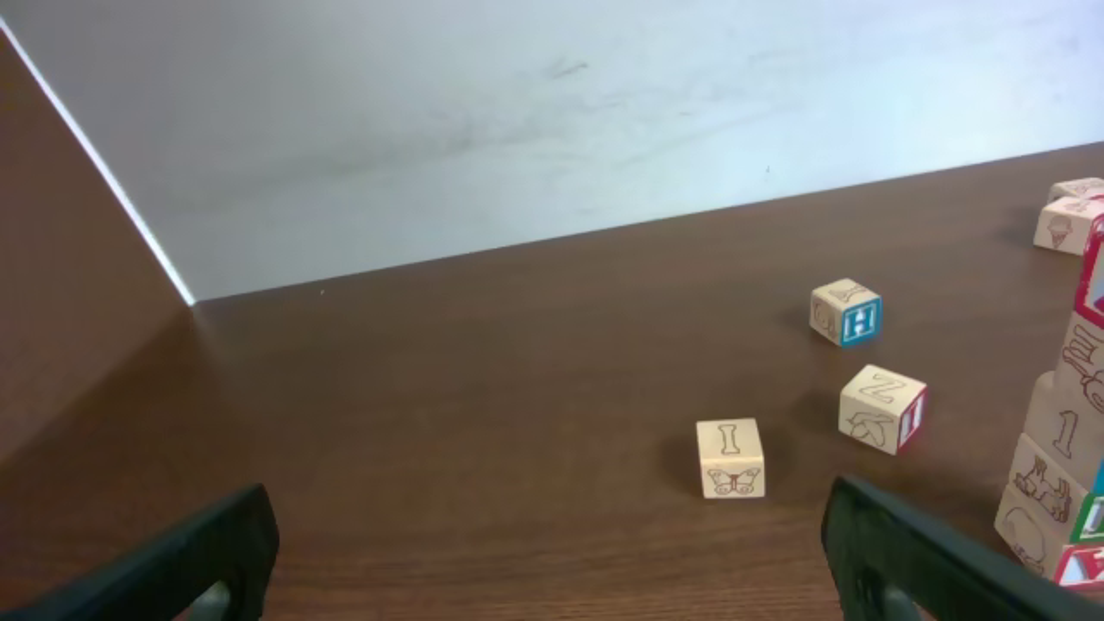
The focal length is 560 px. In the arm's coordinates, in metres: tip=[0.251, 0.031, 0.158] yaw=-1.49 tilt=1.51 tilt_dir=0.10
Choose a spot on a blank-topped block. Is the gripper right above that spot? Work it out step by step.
Blank-topped block: pixel (730, 449)
Where the gripper would land: below the image
Gap right in the image ≈ 0.061 m
Gap up in the image ≈ 0.142 m
Image right, in the arm's axes = (cos(yaw), sin(yaw)) = (cos(-1.49), sin(-1.49)) = (0.081, -0.997)
Image up, in the arm's axes = (-sin(yaw), cos(yaw)) = (0.997, 0.081)
Move = gap right × image right + gap up × image up = 0.061 × (0.081, -0.997) + 0.142 × (0.997, 0.081) = (0.147, -0.049) m
Target = tip + move = (0.251, 0.031) + (0.147, -0.049) = (0.398, -0.018) m
Distance to move = √(0.147² + (-0.049)²) = 0.155 m
Lined up (within 0.02 m)? 0.155 ≥ 0.02, so no
